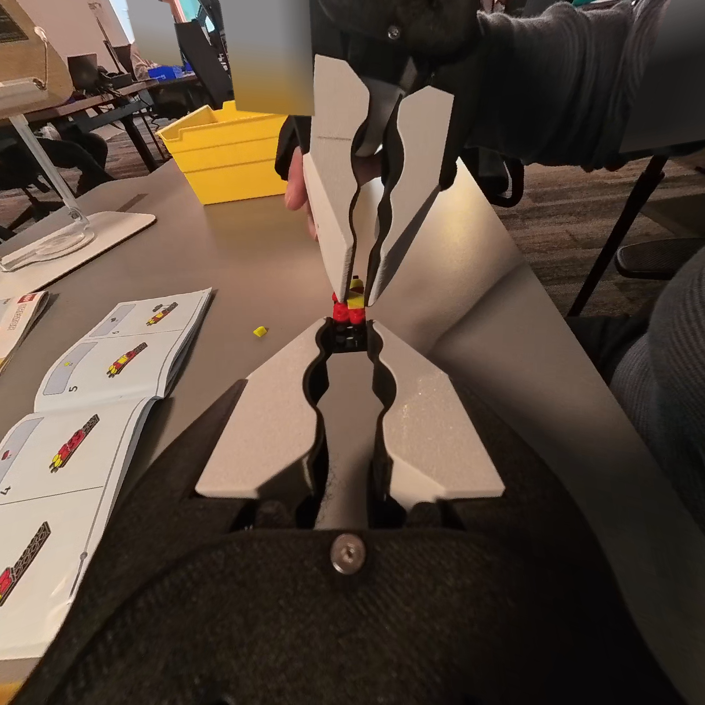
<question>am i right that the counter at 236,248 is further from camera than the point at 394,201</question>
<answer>Yes</answer>
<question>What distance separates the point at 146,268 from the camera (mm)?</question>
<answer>364 millimeters</answer>
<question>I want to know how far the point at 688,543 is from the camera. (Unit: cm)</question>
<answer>12.9 centimeters</answer>
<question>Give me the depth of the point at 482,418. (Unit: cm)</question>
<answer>8.2 centimeters</answer>
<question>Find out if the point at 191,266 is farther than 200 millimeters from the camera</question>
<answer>Yes</answer>
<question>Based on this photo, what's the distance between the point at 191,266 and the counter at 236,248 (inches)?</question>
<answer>2.3 inches</answer>
